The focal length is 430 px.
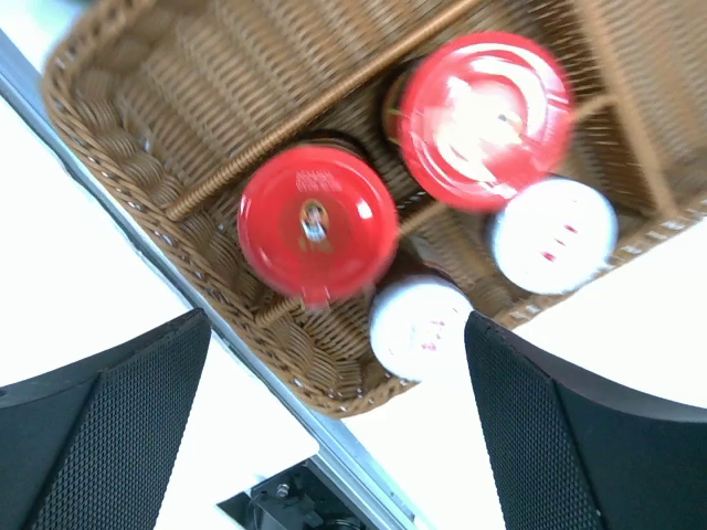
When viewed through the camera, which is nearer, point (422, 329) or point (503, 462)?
point (503, 462)

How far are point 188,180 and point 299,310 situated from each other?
125mm

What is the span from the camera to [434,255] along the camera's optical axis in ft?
1.079

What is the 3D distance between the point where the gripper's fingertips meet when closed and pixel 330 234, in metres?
0.043

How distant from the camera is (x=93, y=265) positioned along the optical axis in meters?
0.326

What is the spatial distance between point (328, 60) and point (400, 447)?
13.26 inches

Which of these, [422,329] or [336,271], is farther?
[422,329]

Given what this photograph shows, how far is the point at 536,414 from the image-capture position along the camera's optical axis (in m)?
0.090

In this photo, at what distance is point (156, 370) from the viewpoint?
0.110m

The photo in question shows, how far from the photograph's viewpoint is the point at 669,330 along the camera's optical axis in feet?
1.207

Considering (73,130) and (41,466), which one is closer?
(41,466)

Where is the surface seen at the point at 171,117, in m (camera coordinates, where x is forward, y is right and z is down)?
(0.287, -0.122, -0.103)

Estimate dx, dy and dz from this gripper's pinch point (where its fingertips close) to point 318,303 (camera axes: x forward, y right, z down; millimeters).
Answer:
(40, -9, -3)

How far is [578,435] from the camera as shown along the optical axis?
7.3 centimetres

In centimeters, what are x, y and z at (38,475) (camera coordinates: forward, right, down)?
(7.0, -5.1, 3.3)

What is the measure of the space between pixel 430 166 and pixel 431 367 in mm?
128

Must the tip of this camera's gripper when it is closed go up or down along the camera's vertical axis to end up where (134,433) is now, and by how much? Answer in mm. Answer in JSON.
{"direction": "down", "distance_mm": 21}

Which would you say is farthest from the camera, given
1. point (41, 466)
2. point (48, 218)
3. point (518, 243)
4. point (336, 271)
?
point (48, 218)

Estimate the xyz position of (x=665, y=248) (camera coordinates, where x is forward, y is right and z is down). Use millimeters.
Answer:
(340, 248, -18)

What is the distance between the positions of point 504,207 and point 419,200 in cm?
7.4

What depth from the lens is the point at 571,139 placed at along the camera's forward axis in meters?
0.301

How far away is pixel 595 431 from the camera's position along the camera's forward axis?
6.8 cm

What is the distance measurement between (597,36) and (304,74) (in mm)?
169

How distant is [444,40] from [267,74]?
11.5 centimetres

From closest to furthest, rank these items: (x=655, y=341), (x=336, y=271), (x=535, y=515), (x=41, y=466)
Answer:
(x=41, y=466), (x=535, y=515), (x=336, y=271), (x=655, y=341)

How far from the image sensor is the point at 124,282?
332 millimetres

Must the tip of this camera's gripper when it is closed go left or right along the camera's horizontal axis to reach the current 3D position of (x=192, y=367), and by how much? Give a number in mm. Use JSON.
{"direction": "left", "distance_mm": 44}
